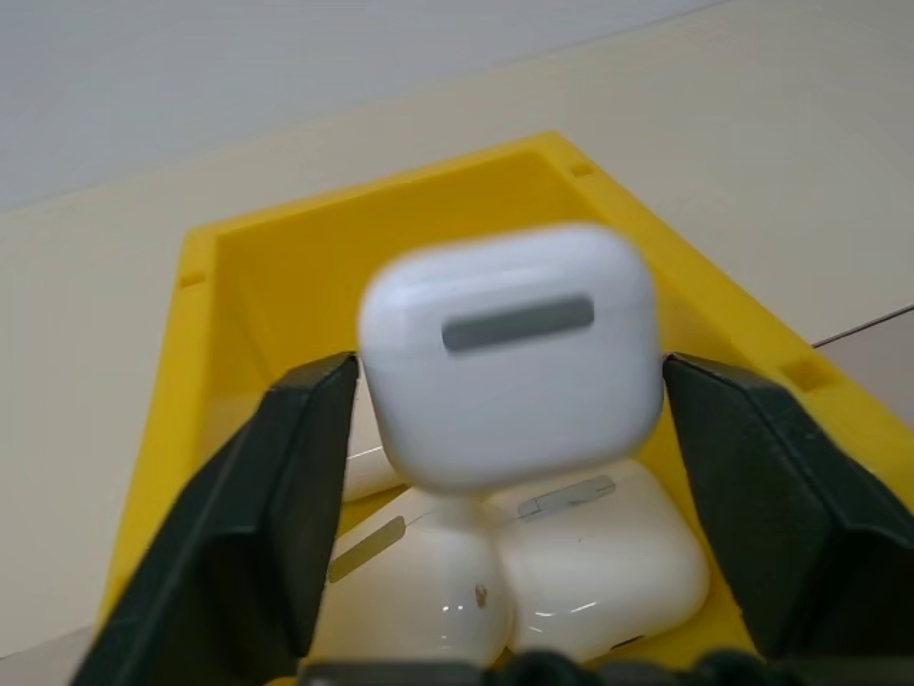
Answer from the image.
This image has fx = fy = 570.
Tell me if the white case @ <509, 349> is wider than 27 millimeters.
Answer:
yes
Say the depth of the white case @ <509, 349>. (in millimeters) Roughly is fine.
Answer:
~89 millimeters
